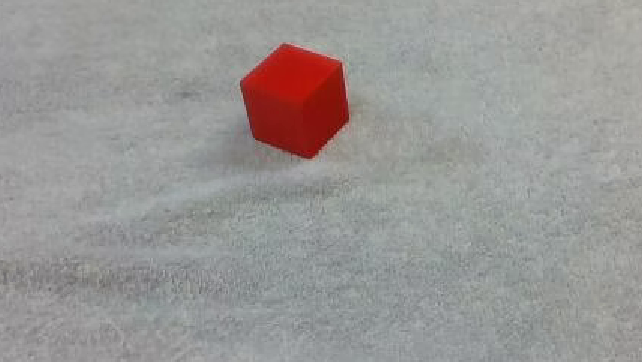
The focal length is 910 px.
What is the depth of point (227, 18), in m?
0.587
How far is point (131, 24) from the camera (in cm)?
58.8
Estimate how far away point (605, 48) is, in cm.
54.0
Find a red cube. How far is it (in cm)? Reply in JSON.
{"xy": [293, 98], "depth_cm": 46.5}
